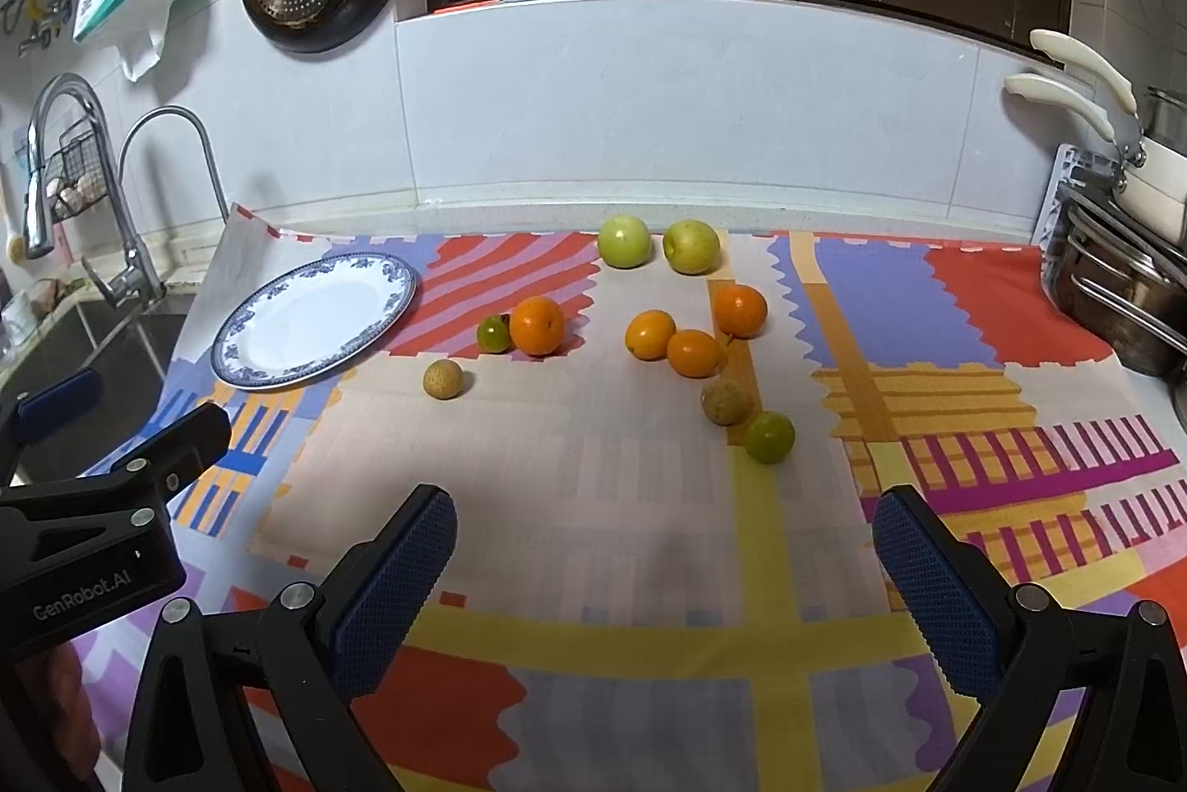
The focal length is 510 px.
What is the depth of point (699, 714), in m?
0.166
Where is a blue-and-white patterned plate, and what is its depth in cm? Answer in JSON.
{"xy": [321, 311], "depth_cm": 39.7}
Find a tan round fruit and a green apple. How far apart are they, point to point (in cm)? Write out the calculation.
Tan round fruit: at (445, 378), depth ~ 30.8 cm
Green apple: at (623, 237), depth ~ 44.5 cm
Gap across the image ~ 15.7 cm
Depth gap = 44.5 - 30.8 = 13.7 cm
Distance = sqrt(gap across the image**2 + depth gap**2) = sqrt(15.7**2 + 13.7**2) = 20.8 cm
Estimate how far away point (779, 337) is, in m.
0.380
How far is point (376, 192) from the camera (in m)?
0.487
